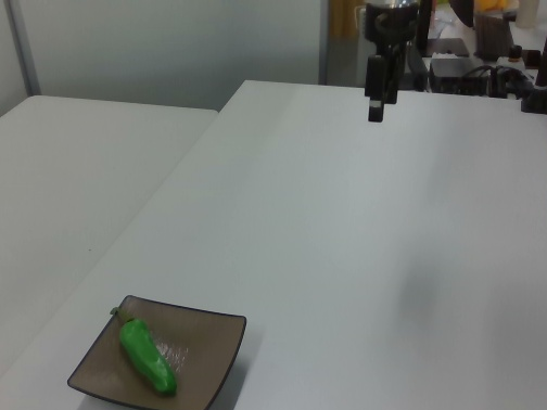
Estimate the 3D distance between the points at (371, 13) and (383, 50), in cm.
5.6
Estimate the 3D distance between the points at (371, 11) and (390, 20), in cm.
3.2
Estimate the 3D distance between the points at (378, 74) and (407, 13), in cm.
9.3
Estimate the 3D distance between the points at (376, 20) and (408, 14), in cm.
4.6
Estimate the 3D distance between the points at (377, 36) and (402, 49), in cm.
9.9
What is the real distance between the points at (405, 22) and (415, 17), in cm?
2.2
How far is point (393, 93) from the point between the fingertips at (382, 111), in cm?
4.7
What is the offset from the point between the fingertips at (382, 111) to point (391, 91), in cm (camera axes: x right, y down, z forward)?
2.0, -3.7, 2.2
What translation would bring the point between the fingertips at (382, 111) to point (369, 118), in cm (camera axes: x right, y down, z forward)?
-2.9, 2.0, -3.5
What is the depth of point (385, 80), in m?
1.00
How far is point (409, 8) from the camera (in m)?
0.98
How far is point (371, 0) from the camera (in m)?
0.96
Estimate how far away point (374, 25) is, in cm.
97.4
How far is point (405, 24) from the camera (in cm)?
96.2
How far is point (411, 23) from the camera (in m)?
0.97
